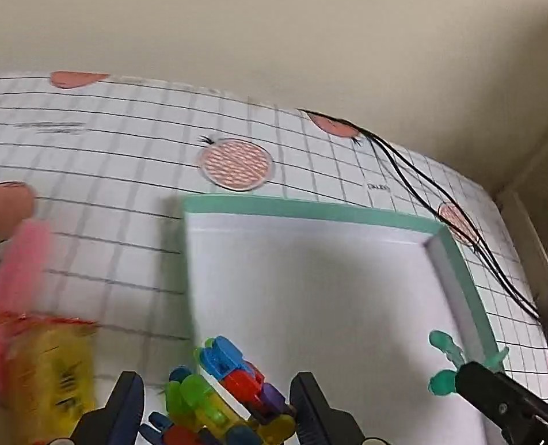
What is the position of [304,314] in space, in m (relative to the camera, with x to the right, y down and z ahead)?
(0.020, 0.057, 0.220)

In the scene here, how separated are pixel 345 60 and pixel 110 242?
13.64 inches

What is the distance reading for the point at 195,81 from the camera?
40.5 centimetres

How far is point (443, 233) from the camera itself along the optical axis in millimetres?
296

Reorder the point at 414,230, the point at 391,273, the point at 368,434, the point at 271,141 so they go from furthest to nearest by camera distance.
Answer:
the point at 271,141 > the point at 414,230 > the point at 391,273 > the point at 368,434

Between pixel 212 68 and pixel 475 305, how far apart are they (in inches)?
14.61

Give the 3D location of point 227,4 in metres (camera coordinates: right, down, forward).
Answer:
(-0.039, -0.249, 0.343)

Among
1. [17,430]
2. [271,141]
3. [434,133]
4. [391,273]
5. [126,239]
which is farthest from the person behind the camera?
[434,133]

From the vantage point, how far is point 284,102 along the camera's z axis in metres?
0.437

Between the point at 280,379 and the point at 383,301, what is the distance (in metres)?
0.106

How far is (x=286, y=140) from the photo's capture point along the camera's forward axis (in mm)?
346

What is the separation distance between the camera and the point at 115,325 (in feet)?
0.580

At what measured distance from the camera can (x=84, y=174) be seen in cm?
24.1

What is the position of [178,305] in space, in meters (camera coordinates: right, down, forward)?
(-0.056, 0.048, 0.198)

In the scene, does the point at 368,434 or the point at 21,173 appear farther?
the point at 21,173

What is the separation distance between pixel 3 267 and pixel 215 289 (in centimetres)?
12.8

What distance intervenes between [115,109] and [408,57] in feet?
1.139

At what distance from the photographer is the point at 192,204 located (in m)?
0.218

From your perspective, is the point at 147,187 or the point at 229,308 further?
the point at 147,187

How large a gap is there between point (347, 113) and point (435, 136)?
14.1cm

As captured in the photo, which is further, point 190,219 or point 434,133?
point 434,133

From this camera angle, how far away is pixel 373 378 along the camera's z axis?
0.677ft

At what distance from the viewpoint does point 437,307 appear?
0.881 feet
